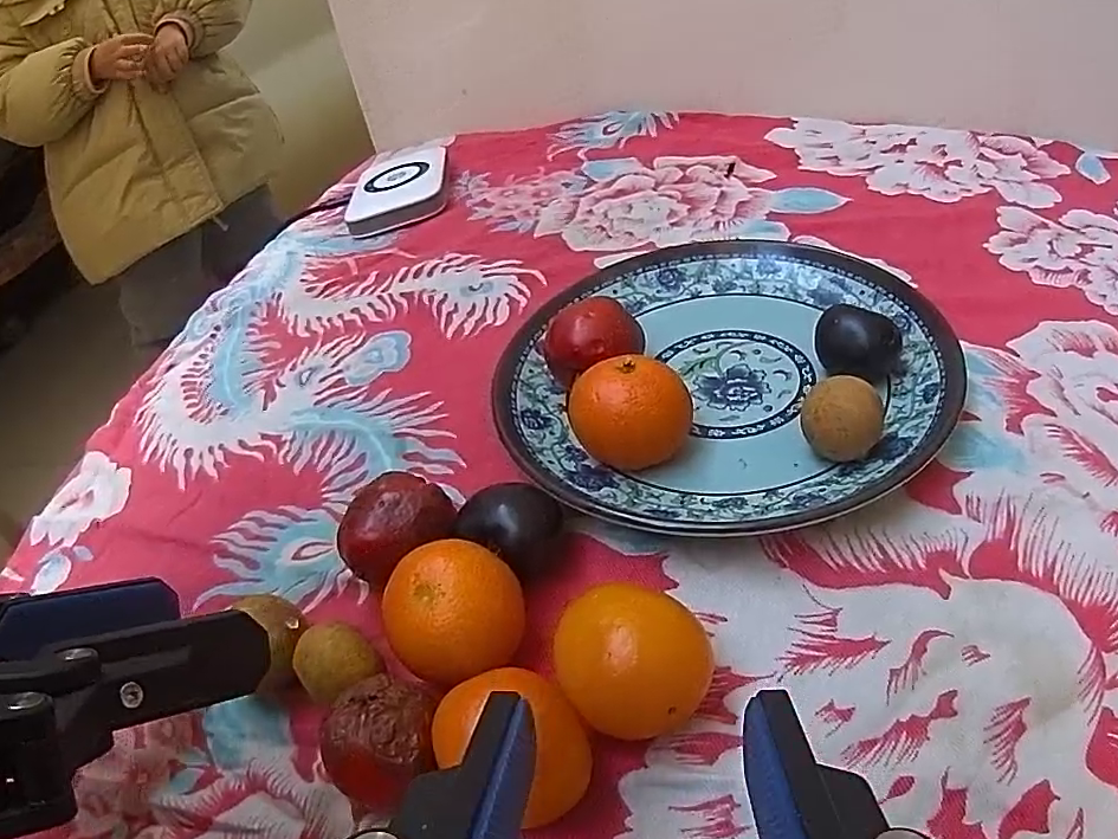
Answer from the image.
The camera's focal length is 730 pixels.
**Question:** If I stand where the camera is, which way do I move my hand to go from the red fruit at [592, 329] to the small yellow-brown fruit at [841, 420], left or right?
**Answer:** right

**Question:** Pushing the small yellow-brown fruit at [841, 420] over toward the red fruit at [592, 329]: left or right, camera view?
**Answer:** left

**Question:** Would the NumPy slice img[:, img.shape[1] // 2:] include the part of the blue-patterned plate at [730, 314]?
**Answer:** yes

